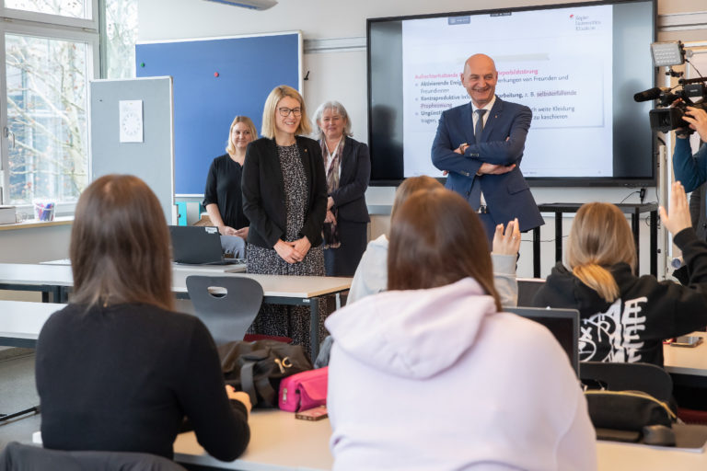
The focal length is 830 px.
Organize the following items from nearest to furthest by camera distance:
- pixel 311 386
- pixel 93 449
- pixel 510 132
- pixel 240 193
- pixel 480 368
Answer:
pixel 480 368
pixel 93 449
pixel 311 386
pixel 510 132
pixel 240 193

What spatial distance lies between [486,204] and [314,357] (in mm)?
1242

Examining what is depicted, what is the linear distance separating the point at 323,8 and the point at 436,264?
5741 mm

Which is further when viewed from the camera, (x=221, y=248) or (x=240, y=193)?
(x=240, y=193)

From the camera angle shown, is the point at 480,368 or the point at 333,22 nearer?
the point at 480,368

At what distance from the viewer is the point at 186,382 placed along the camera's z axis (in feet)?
5.31

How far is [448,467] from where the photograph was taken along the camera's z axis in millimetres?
1253

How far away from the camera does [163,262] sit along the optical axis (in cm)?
171

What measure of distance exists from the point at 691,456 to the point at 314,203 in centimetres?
295

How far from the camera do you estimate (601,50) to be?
585 centimetres

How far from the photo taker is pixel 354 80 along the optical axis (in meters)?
6.68

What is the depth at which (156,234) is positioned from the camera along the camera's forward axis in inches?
66.3

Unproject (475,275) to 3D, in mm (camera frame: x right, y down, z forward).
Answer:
(199, 65, 1354)

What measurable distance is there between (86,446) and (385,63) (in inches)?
206

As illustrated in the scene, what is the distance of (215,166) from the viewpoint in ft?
19.2

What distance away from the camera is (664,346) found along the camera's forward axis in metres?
2.84

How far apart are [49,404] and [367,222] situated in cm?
423

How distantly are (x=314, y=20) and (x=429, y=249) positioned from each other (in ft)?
18.9

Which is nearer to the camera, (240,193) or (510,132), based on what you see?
(510,132)

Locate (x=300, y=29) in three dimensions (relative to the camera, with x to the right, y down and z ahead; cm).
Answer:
(-44, -170, 685)

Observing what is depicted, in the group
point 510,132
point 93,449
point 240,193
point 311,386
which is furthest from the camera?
point 240,193

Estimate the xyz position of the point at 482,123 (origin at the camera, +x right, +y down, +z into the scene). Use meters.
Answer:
(0.67, -0.58, 4.32)

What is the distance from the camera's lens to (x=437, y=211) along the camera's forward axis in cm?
135
